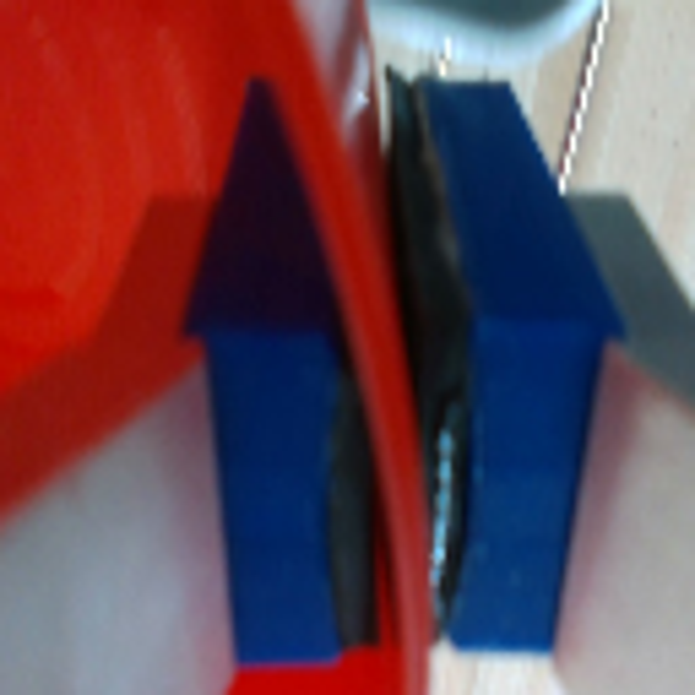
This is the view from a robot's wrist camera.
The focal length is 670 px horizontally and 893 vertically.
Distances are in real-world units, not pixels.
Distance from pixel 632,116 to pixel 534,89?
4.2 cm
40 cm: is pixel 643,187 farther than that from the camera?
no
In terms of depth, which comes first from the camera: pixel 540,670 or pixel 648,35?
pixel 648,35
